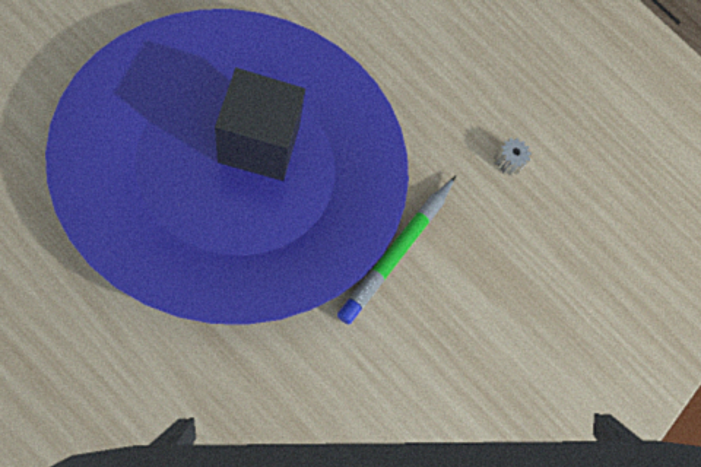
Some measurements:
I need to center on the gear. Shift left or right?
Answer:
right
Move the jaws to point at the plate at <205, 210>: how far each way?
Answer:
113 millimeters left, 16 millimeters up
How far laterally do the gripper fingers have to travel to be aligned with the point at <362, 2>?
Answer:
20 millimeters left
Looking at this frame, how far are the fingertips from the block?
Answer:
253 millimeters
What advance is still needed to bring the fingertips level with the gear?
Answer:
300 millimeters
